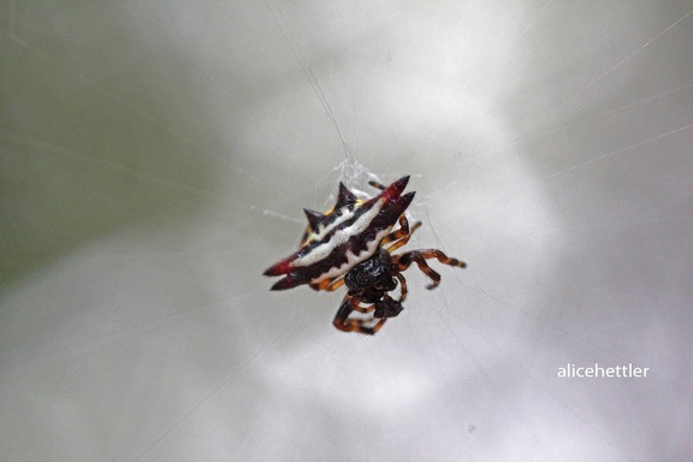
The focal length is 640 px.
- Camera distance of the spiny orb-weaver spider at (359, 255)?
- 4.0 cm
